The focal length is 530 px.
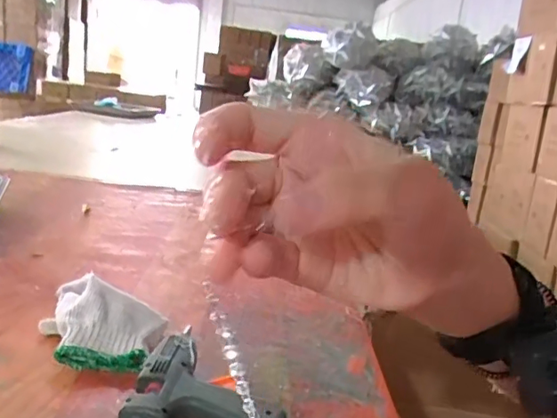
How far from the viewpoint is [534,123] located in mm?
2410

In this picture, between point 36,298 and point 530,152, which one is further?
point 530,152

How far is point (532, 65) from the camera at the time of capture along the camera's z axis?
85.87 inches

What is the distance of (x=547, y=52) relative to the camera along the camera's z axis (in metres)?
2.199

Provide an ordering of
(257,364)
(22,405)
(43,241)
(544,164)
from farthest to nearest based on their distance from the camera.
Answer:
(544,164) → (43,241) → (257,364) → (22,405)

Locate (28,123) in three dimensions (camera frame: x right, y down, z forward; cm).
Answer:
(-109.8, -37.8, 233.7)

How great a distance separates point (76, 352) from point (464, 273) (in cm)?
32.5

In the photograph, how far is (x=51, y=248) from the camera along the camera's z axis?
70.4cm

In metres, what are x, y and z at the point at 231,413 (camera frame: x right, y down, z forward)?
(-0.033, 0.144, 0.374)

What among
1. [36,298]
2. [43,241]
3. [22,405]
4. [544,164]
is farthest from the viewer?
[544,164]

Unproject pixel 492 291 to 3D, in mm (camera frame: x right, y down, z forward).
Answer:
(107, 41, 266)

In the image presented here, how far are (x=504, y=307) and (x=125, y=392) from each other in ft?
0.955

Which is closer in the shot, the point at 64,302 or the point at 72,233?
the point at 64,302

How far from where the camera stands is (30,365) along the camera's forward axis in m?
0.443

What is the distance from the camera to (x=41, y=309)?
53.9 centimetres

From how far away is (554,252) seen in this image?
2044mm

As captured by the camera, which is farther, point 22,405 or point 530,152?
point 530,152

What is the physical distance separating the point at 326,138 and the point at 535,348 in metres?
0.143

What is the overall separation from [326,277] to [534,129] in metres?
2.503

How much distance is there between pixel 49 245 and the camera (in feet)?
2.359

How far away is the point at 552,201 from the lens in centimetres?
209.2

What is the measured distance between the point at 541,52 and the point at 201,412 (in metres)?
2.178

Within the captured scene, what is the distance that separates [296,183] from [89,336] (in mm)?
306
